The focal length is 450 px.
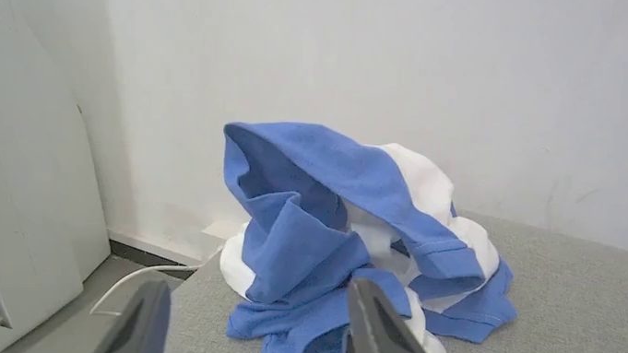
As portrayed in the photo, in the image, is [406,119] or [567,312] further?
[406,119]

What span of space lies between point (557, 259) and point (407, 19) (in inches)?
13.70

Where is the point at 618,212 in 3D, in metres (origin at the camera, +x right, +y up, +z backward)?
(0.374, -0.045, -0.589)

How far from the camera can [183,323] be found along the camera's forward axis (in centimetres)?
32.0

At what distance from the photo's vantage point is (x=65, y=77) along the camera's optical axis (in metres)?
0.885

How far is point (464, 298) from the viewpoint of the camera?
12.53 inches

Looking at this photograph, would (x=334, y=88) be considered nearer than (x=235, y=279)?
No

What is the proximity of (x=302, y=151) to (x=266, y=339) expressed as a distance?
0.123 metres

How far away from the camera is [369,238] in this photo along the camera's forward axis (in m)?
0.286

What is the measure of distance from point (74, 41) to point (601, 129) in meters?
0.849

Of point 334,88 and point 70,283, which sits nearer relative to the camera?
point 334,88

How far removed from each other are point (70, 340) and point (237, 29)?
0.648 metres

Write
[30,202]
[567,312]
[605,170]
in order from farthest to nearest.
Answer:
[30,202] > [605,170] > [567,312]

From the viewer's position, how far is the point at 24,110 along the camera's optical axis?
2.254ft

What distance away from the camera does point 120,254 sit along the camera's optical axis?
1.054 m

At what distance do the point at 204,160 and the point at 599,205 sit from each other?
0.609 metres

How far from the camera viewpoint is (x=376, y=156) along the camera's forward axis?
30.3cm

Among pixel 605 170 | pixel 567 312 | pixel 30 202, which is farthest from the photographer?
pixel 30 202

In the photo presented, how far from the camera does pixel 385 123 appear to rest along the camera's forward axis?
0.667 m

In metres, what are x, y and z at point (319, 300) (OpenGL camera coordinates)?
(0.003, -0.079, -0.284)

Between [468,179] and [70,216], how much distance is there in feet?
2.360

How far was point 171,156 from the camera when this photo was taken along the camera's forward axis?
861 millimetres

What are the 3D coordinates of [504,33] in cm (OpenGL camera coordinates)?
(22.0, 16.5, -56.9)
